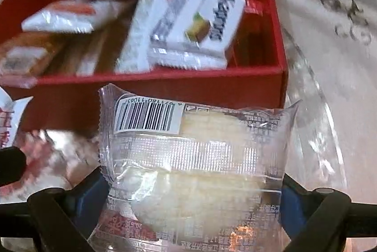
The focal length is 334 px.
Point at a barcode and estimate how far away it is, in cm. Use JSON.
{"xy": [148, 115], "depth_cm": 12.6}
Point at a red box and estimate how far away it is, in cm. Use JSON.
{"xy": [192, 86], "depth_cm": 22.0}
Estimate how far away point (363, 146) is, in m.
0.237
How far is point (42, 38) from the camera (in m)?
0.290
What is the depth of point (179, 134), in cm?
12.1
